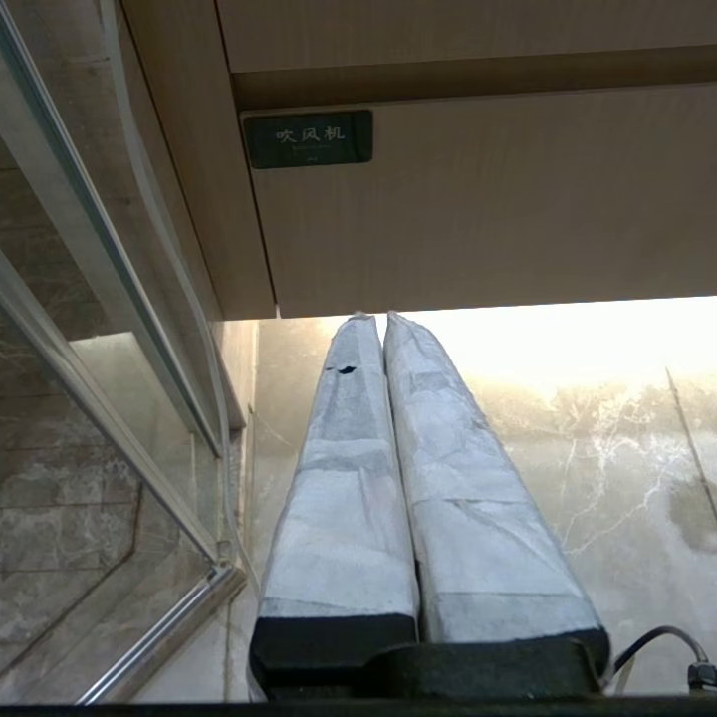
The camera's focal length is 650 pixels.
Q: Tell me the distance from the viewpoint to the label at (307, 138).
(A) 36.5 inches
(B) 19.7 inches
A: B
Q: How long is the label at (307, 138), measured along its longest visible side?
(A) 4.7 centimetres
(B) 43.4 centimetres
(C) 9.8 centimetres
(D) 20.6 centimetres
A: C
